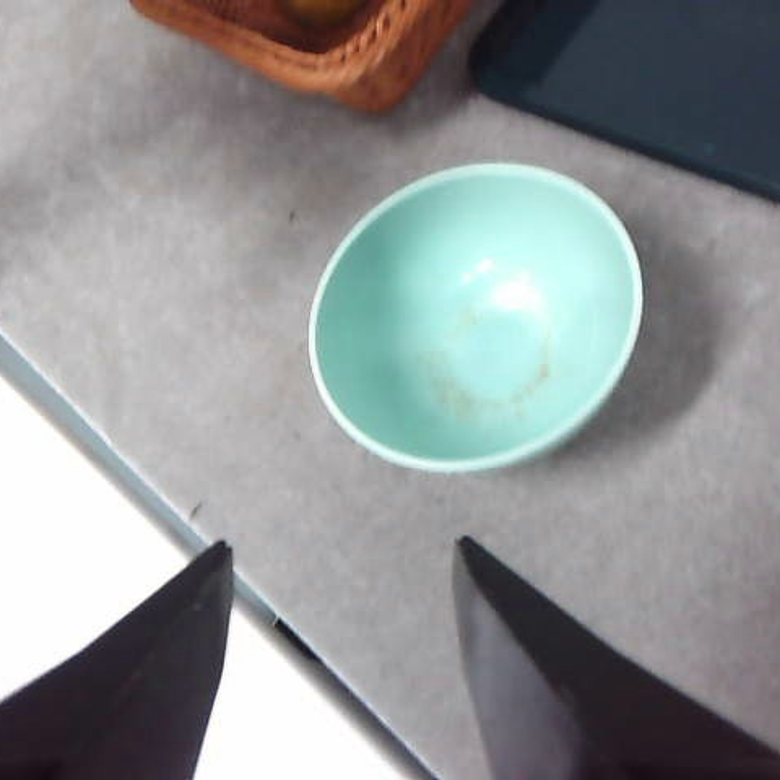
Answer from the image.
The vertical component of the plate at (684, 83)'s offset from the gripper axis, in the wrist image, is 79 mm up.
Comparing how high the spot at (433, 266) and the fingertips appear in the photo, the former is higher.
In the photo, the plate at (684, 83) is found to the right of the gripper.
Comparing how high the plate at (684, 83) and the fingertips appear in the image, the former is higher.
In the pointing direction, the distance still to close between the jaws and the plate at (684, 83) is 234 mm.
